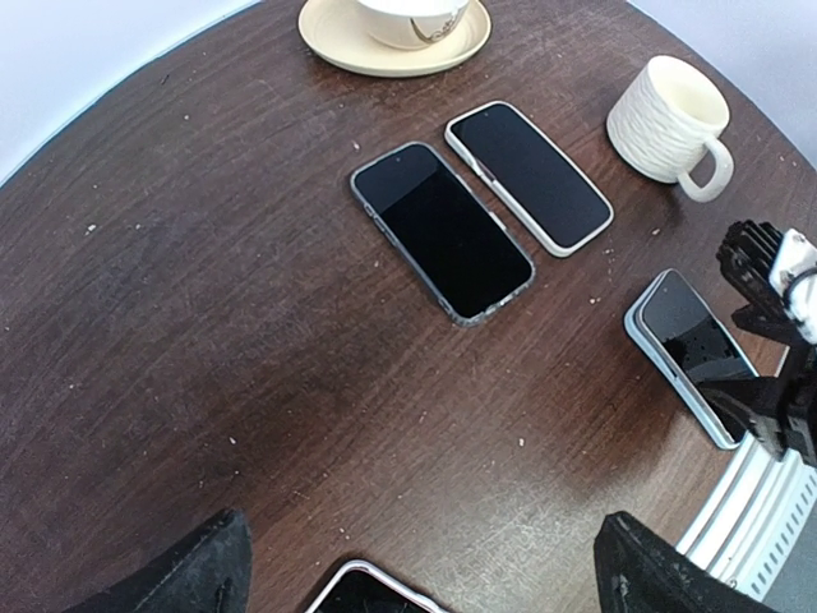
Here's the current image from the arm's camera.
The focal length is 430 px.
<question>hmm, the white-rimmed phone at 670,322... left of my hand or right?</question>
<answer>right</answer>
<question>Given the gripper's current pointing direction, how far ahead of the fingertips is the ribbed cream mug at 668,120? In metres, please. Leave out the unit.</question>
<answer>0.276</answer>
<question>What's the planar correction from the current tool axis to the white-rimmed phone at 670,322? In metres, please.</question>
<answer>0.193 to the right / 0.038 down</answer>
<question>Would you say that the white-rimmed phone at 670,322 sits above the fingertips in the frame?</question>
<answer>yes</answer>
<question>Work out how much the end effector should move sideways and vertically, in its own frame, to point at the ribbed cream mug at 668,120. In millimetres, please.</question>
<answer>205 to the right / 118 up</answer>
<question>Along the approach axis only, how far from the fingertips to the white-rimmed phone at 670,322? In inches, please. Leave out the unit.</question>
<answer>8.2</answer>
